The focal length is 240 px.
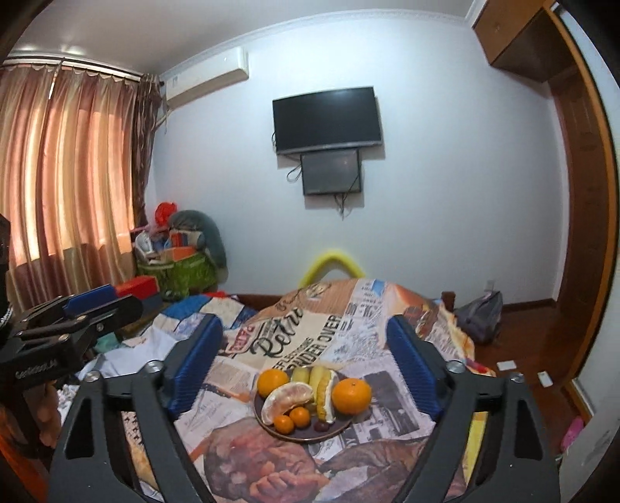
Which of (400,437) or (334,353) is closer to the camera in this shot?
(400,437)

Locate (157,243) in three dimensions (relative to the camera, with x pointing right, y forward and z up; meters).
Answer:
(-1.213, 1.743, 0.110)

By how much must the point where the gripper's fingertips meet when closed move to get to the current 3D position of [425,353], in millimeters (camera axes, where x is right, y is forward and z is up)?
(50, -45, -4)

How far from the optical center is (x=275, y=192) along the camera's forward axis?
5.652 feet

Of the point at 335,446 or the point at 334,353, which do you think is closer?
the point at 335,446

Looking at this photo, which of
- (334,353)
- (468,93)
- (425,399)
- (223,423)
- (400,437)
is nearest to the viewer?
(425,399)

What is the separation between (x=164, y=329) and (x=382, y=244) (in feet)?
4.738

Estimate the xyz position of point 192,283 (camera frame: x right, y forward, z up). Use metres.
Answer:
(-0.829, 1.664, -0.198)

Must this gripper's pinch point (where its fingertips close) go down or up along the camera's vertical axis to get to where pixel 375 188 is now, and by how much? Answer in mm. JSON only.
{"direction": "up", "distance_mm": 503}

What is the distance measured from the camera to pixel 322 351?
591mm

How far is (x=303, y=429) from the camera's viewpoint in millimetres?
327

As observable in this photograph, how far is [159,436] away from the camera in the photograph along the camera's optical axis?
0.141 feet

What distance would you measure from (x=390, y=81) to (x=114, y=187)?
7.511 ft

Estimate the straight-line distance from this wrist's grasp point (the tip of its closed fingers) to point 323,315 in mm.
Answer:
649

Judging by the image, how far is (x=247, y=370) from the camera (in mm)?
482

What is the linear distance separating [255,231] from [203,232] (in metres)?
0.420

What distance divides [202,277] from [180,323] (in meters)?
0.815

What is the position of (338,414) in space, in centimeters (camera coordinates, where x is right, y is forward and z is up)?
(6.3, 35.2, -27.8)

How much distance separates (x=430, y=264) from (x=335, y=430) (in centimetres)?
153.9

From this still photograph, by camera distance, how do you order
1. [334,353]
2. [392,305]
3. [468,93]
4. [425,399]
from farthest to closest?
[468,93]
[392,305]
[334,353]
[425,399]

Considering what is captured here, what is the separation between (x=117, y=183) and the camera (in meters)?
1.488

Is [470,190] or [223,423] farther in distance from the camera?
[470,190]

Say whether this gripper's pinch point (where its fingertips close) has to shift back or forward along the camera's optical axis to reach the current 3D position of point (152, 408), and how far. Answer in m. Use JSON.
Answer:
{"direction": "back", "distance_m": 0.077}

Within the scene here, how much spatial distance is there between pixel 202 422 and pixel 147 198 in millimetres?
2288

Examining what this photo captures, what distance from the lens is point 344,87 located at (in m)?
1.391

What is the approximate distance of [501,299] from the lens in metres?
1.230

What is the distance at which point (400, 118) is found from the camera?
1.358 meters
